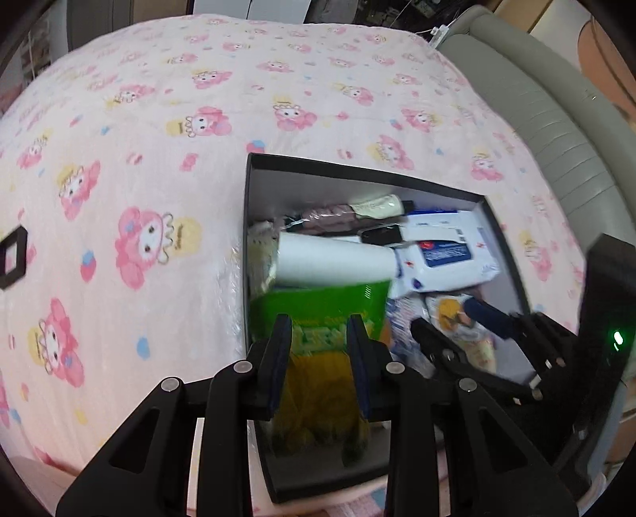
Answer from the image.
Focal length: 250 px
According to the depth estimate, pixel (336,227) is 22.3 centimetres from the camera.
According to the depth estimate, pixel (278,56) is 44.9 centimetres from the camera.
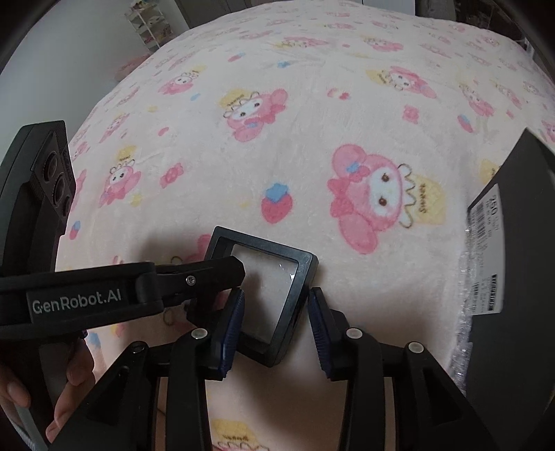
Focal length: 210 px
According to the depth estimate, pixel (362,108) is 17.1 centimetres from the camera.
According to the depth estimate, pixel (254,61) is 24.8 centimetres from the camera.
